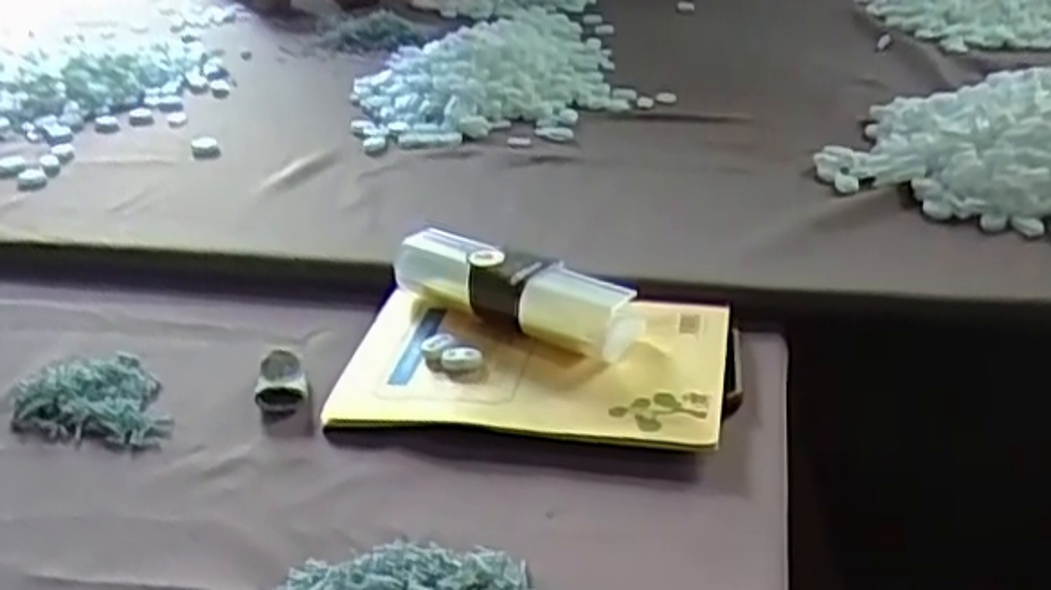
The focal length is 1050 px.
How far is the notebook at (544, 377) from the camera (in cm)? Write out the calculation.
Opposite edges: (348, 361), (725, 387)
True span ≈ 20.9 cm
Apparent span = √((725 − 348)² + (387 − 361)²) = 378 px
Depth = focal length × true span / apparent span = 1050 × 20.9 / 378 = 58.1 cm
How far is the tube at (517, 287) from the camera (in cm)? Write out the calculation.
Opposite edges: (400, 245), (641, 332)
True span ≈ 15.0 cm
Apparent span = √((641 − 400)² + (332 − 245)²) = 256 px
Depth = focal length × true span / apparent span = 1050 × 15.0 / 256 = 61.5 cm
